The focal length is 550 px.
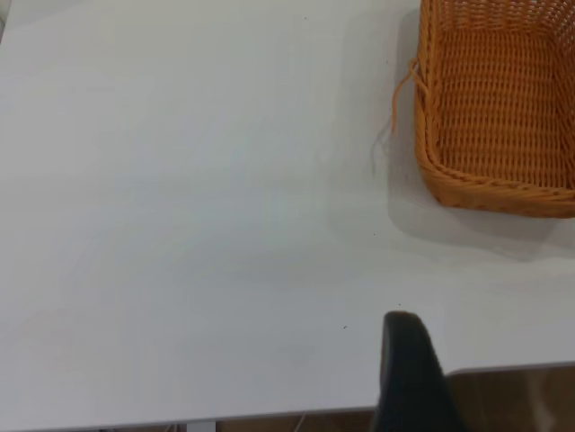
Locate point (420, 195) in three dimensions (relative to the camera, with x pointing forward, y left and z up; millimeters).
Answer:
(540, -124, 26)

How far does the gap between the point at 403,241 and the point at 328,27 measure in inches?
11.15

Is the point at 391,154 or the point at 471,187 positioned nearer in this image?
the point at 471,187

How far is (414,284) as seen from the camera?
0.493 metres

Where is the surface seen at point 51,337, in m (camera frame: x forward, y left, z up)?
(0.475, 0.207, -0.099)

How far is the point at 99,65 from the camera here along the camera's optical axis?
61.4 cm

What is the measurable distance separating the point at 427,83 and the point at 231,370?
30.2cm

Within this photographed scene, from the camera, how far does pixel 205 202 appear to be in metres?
0.537

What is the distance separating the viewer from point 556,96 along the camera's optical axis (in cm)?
57.1

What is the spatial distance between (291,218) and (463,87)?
23.5 centimetres

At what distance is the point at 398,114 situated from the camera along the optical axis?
1.925ft

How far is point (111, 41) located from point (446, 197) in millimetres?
412

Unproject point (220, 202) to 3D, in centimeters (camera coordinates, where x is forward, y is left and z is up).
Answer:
(53.6, 7.1, 1.9)

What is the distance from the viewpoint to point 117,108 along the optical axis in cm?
58.8

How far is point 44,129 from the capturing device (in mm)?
574

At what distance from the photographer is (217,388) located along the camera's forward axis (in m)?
0.451

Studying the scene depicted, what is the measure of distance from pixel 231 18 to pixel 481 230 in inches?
14.71

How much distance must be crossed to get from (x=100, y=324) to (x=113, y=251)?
0.228ft

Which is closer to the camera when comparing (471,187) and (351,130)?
(471,187)

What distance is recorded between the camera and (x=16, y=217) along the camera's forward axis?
0.527m
